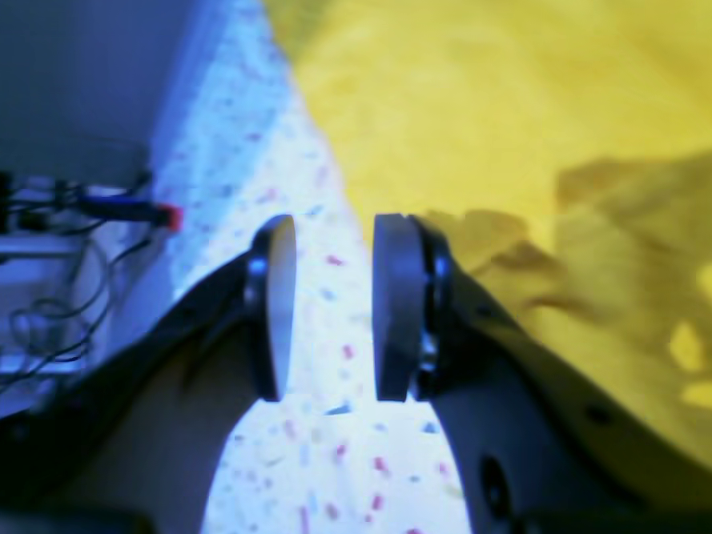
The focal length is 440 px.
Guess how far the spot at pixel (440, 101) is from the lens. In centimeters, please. 21.8 centimetres
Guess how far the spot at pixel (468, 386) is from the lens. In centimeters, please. 8.4 centimetres
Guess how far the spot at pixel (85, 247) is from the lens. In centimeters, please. 99.4 centimetres
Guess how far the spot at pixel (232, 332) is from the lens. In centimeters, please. 8.5 centimetres
